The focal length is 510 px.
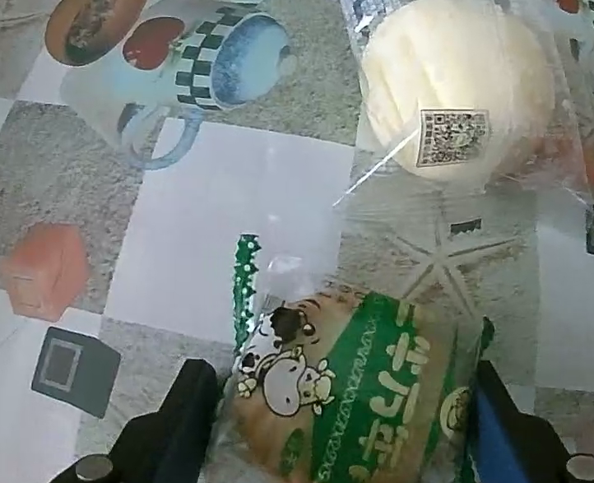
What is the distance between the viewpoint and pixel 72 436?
121 millimetres

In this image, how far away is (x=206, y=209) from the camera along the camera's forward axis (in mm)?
146

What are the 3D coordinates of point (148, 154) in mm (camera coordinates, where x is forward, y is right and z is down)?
(153, -47, -27)

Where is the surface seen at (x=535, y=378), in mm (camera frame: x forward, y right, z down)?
(129, 67, 39)

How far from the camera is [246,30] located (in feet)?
0.565

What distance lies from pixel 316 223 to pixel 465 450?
7.5 centimetres

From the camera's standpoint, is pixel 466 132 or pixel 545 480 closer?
pixel 545 480

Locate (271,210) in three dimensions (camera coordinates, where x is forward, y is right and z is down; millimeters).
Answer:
(146, -8, -9)

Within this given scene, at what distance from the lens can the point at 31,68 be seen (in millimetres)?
166

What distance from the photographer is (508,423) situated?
8.7 cm

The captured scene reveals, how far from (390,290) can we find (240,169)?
5.7cm

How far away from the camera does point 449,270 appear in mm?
141

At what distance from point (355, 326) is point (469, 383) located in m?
0.029

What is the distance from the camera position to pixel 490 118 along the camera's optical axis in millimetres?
112

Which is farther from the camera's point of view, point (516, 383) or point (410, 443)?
point (516, 383)

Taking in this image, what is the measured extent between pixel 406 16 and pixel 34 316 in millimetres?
133

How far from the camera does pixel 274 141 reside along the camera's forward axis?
0.508ft

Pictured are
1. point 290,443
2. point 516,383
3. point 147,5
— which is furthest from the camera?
point 147,5

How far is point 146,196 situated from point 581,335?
13.8 centimetres

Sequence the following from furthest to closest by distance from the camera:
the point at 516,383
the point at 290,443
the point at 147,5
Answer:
the point at 147,5 → the point at 516,383 → the point at 290,443

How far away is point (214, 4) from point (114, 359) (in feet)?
0.435

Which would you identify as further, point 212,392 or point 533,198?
point 533,198

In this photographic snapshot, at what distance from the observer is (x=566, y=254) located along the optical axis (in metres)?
0.144
